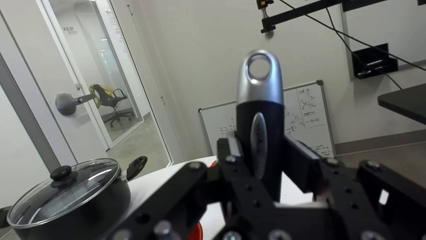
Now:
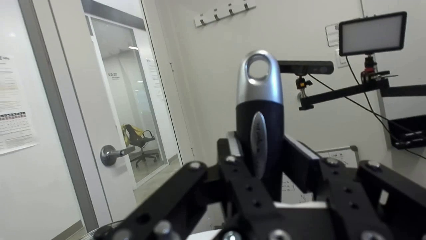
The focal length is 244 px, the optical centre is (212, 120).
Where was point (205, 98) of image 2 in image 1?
[171, 45]
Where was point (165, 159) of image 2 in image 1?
[140, 116]
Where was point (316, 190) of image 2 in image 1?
on the gripper
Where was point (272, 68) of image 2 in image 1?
moved
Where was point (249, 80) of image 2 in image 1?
moved
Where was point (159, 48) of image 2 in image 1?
out of view
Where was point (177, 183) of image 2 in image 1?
on the gripper
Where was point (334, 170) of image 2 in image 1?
on the gripper
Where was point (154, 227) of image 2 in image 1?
on the gripper
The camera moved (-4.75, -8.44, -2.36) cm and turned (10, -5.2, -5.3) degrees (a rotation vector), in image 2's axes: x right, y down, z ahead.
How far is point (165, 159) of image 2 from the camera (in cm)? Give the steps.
In image 1: (140, 116)
Lens distortion: small
Corrected for the turn = (140, 116) rotated by (-10, 5.2, 5.3) degrees = (162, 153)
Shift in y = 153 - 159 = -6 px, too small to triangulate
Depth by eye ~ 395.0 cm
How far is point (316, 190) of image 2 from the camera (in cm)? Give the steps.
In image 1: it moves with the camera, so can't triangulate
Depth by eye ~ 12.3 cm
